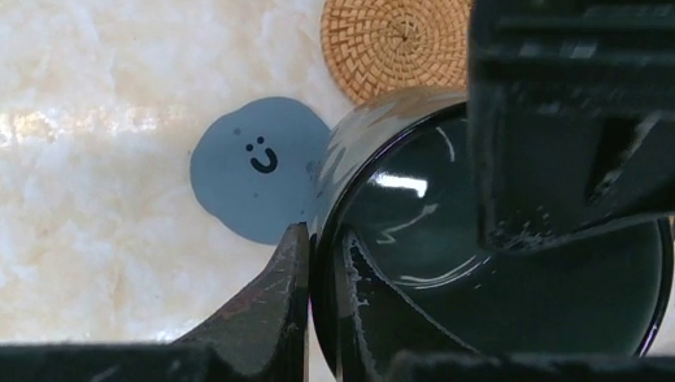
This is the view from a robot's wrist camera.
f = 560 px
[request] How far does point column 421, row 65 lie from the point of view of this shot?
[reply] 343 millimetres
[request] How far into the scene is point column 338, row 114, counting from the camera?
[reply] 334 millimetres
[request] Could you estimate how much farther point column 501, row 225 is from the camera than point column 627, row 134?
[reply] 34 millimetres
[request] Give the depth of point column 178, row 159 relative to the camera.
[reply] 307 millimetres
[request] Is point column 1, row 72 nearer the camera than point column 600, row 300 is?
[reply] No
[request] Estimate the real-world distance between point column 178, row 159 and point column 338, row 114.
[reply] 95 millimetres
